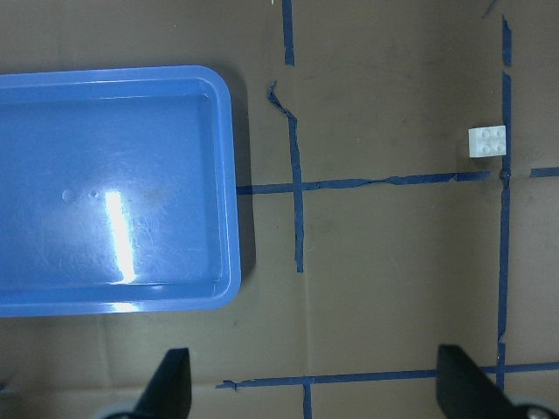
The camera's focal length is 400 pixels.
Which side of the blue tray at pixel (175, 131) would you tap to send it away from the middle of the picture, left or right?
right

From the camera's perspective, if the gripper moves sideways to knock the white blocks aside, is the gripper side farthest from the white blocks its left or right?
left

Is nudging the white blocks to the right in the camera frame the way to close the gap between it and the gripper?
no

